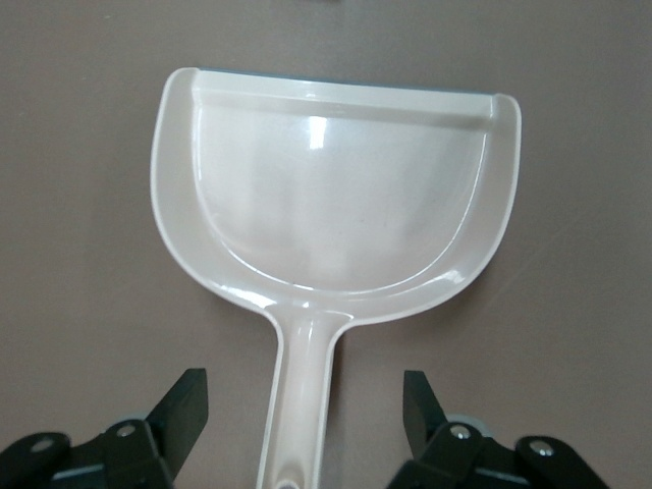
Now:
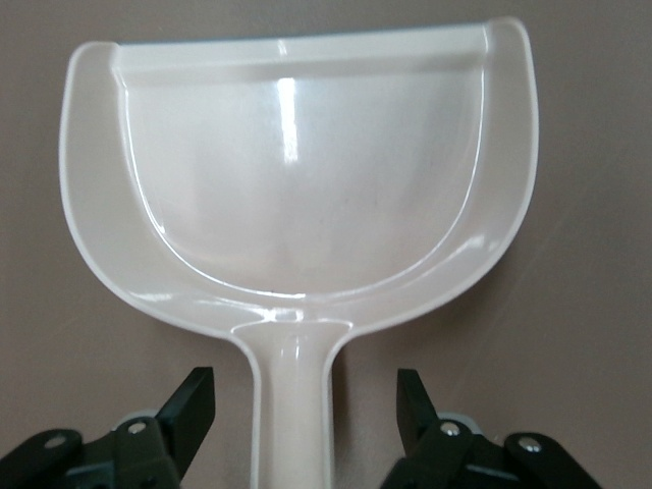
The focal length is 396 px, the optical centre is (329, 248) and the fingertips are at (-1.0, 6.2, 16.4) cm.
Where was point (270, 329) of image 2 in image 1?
[292, 311]
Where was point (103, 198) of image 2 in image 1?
[174, 191]
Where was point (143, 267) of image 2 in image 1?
[200, 248]
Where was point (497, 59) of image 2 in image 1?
[497, 126]
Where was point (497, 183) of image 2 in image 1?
[481, 225]
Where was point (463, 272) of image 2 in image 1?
[438, 292]
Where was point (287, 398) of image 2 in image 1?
[299, 362]
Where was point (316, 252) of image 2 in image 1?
[333, 256]
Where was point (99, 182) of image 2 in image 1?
[172, 179]
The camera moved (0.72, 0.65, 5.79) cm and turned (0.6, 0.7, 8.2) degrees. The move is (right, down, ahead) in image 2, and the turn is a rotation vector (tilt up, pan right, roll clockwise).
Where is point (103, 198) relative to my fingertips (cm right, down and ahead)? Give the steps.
Same point in image 1: (174, 191)
Lens distortion: small
Corrected for the turn = (174, 191) rotated by (-0.6, -0.7, -8.2) degrees = (162, 218)
Parallax in x = 162 - 103 = 59 px
Pixels from centre = 162 - 329 = -167 px
Depth = (focal length * move right - pixels from centre * move ahead) / parallax = (396 * 0.72 - (-167) * 5.79) / 59 = (285.12 - (-966.93)) / 59 = 1252.05 / 59 = 21.2 cm
Right of the camera = (x - centre x) * depth / focal length = (103 - 329) * 21.2 / 396 = -12.1 cm
Down from the camera = (y - centre y) * depth / focal length = (198 - 248) * 21.2 / 396 = -2.7 cm
From the fingertips = (right, down, depth) - fingertips = (-12.1, -2.7, 21.2) - (-1.0, 6.2, 16.4) = (-11.1, -8.9, 4.8) cm
Between the fingers? no
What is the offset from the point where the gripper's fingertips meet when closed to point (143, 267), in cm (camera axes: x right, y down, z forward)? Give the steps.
Same point in image 1: (200, 248)
Lens distortion: small
Corrected for the turn = (200, 248) rotated by (-0.6, -0.7, -8.2) degrees = (196, 271)
Parallax in x = 196 - 143 = 53 px
Pixels from centre = 196 - 329 = -133 px
Depth = (focal length * move right - pixels from centre * move ahead) / parallax = (396 * 0.72 - (-133) * 5.79) / 53 = (285.12 - (-770.07)) / 53 = 1055.19 / 53 = 19.9 cm
Right of the camera = (x - centre x) * depth / focal length = (143 - 329) * 19.9 / 396 = -9.3 cm
Down from the camera = (y - centre y) * depth / focal length = (267 - 248) * 19.9 / 396 = 1.0 cm
From the fingertips = (right, down, depth) - fingertips = (-9.3, 1.0, 19.9) - (-1.0, 6.2, 16.4) = (-8.3, -5.2, 3.5) cm
Between the fingers? no
